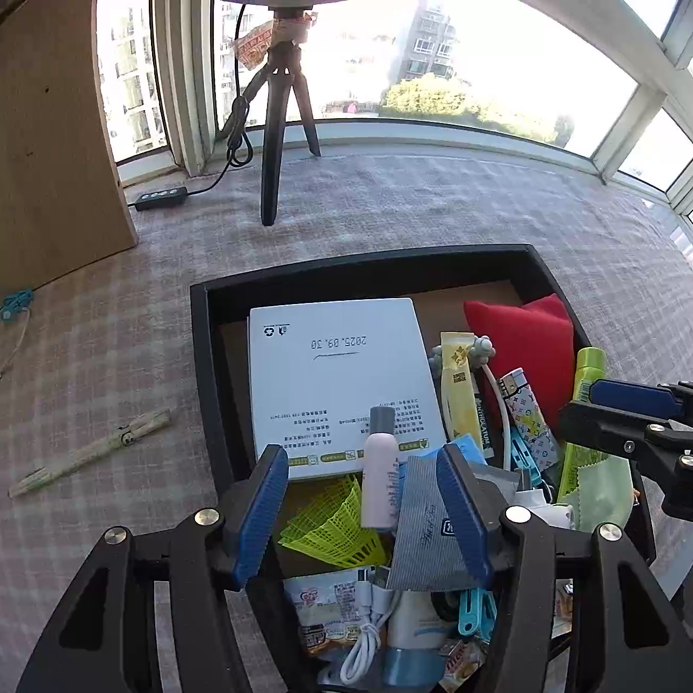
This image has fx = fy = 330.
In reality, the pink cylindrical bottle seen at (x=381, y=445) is 1.9cm wide.
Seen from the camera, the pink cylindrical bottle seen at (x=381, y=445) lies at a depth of 17.9cm.
